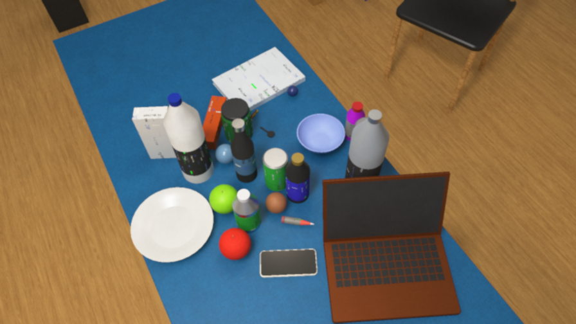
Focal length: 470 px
**Question:** I want to know how far the bottle at pixel 368,147 is from the camera. Use m.
**Answer:** 1.07

**Question:** Which sits in front relative to the camera, the bowl at pixel 321,133 or the point at 461,149?
**Answer:** bowl at pixel 321,133

**Question:** What is the depth value of the point at 529,166? Use m.
**Answer:** 2.24

**Question:** Tell me the distance from the viewpoint to the point at 358,239. Use m.
**Answer:** 1.19

**Question:** the depth at the point at 371,296? Use m.
**Answer:** 1.11

**Question:** Which has the lower depth value, the point at 322,83 or the point at 344,214?
**Answer:** point at 344,214

**Question:** Camera distance of the point at 319,132? Use m.
**Answer:** 1.39

